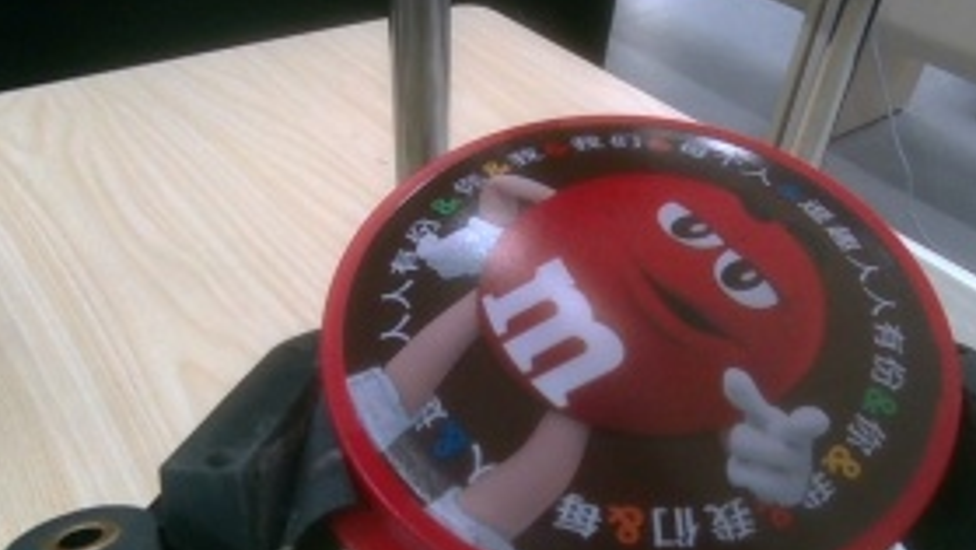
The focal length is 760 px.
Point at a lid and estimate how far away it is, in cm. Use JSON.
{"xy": [641, 362], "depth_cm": 7.5}
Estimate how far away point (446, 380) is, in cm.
7.4
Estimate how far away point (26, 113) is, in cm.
44.3
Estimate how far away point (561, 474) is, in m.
0.068
